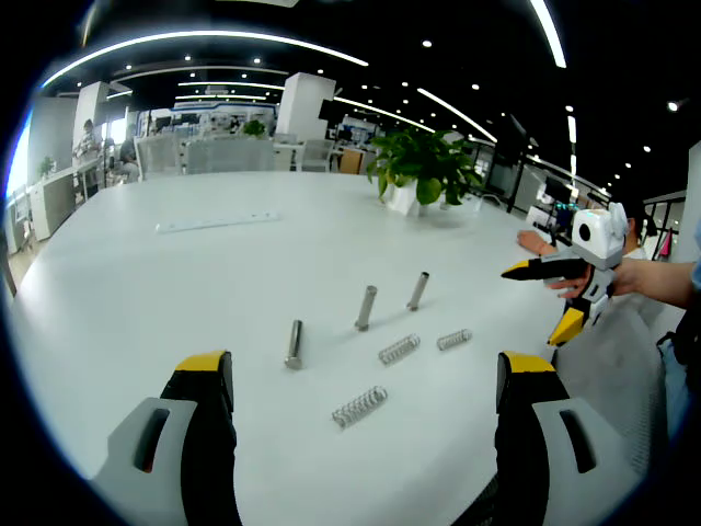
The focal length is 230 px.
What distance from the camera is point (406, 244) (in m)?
0.515

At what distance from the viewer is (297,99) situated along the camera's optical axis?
4.127 metres

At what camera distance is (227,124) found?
4228 mm

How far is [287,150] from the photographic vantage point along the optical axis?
276.7 cm

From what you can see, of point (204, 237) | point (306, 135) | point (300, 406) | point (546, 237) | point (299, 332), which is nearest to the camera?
point (300, 406)

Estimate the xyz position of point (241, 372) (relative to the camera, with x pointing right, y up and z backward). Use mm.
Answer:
(-110, -108, -176)

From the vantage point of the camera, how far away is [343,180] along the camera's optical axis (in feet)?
3.525

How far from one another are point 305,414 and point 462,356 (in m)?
0.193

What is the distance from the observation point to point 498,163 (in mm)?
4912

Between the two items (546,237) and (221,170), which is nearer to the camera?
(221,170)

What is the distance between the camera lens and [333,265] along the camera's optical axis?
0.377m

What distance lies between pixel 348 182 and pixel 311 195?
375mm

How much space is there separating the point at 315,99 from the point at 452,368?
5619 mm

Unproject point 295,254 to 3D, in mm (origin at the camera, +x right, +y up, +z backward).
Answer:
(-110, 2, -383)

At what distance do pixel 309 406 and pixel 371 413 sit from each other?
0.055 m

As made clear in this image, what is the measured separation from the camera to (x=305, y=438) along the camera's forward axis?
0.136m

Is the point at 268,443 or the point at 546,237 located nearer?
the point at 268,443

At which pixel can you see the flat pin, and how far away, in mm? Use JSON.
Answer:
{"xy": [294, 343], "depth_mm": 210}
